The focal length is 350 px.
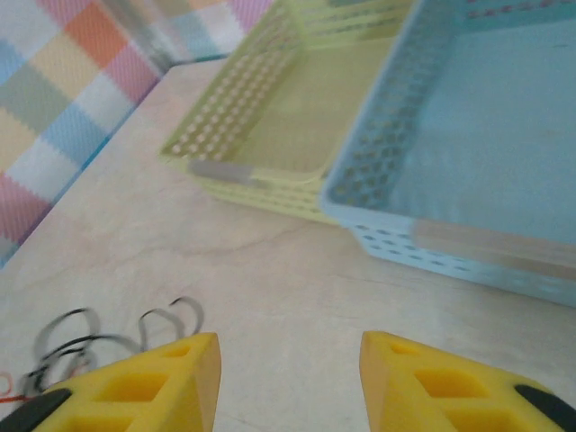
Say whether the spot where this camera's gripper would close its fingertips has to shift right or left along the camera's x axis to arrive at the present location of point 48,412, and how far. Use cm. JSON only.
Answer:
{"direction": "left", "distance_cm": 4.0}

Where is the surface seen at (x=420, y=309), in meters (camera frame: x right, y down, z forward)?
(0.093, 0.063, 0.240)

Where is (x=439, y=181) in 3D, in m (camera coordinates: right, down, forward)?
(0.126, -0.029, 0.285)

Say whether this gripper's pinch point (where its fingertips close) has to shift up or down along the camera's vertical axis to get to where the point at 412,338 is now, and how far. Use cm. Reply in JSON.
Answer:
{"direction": "down", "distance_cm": 4.5}

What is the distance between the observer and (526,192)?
0.810ft

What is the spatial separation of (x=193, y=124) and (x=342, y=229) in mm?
203

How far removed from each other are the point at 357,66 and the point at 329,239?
24.0cm

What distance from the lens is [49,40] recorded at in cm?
61.1

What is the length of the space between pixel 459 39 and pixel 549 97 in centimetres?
12.4

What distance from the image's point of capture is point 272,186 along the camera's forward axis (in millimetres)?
282

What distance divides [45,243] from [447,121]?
57.8 centimetres

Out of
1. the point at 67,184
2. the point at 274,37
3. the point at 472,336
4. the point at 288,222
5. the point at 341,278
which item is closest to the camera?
the point at 472,336

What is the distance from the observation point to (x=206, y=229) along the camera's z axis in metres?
0.39

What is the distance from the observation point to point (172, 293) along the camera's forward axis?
0.36 m

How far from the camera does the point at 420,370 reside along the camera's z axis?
2.75 inches

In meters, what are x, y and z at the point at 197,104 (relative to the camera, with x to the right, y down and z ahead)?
(-0.094, -0.123, 0.385)

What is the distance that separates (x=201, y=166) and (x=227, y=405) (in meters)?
0.19

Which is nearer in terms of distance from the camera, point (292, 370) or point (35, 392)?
point (292, 370)

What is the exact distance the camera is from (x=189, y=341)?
8.4 cm

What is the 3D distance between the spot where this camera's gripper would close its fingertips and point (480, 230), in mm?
121

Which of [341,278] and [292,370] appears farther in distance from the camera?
[341,278]

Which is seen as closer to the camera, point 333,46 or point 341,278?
point 341,278

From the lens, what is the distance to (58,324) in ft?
1.36

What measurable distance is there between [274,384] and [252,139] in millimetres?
287

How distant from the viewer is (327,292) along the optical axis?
10.99 inches

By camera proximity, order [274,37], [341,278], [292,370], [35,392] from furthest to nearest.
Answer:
[274,37]
[35,392]
[341,278]
[292,370]

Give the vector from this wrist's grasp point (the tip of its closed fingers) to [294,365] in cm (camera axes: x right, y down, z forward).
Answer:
(0.7, 7.4, 16.5)
